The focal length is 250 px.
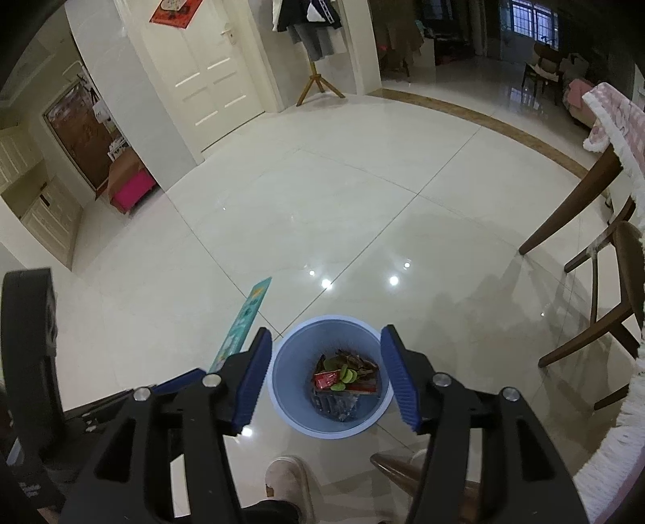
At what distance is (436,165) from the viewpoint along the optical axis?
1.061 m

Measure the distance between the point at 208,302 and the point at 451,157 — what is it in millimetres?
1332

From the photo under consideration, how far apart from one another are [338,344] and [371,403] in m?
0.180

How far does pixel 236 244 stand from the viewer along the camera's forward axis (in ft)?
3.327

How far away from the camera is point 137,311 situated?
0.937 m

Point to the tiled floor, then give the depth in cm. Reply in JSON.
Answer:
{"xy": [323, 202], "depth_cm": 104.5}

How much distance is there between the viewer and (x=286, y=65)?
158.0cm

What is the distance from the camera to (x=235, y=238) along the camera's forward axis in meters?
1.039

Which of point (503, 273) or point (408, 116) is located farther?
point (408, 116)

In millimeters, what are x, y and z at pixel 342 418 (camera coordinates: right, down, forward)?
(41, 370, 542)

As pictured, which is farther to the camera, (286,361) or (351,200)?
(351,200)

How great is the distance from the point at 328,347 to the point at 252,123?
79.19 inches

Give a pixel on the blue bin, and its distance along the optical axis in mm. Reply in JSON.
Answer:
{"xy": [294, 411], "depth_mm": 438}

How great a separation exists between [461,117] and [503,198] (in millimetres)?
898

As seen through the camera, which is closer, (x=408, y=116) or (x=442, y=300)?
(x=442, y=300)

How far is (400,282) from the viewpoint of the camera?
77.4 cm

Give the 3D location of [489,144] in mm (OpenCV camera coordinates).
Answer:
(980, -750, 1111)

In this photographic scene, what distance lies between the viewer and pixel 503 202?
87.0 cm

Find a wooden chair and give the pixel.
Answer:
(615, 318)

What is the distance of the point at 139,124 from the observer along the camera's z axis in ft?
3.608
